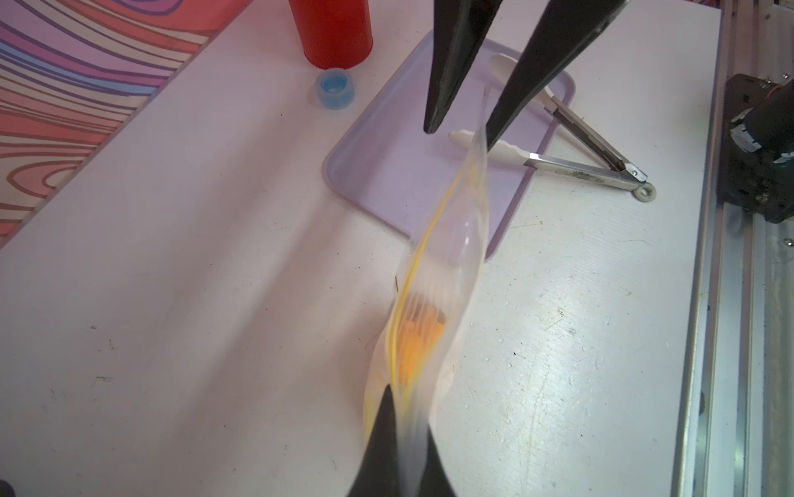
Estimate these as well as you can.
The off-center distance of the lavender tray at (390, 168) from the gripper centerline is 0.9 cm to the left.
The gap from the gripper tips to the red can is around 42.8 cm.
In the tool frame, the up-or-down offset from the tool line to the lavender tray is 1.1 cm up.
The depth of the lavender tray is 34.3 cm.
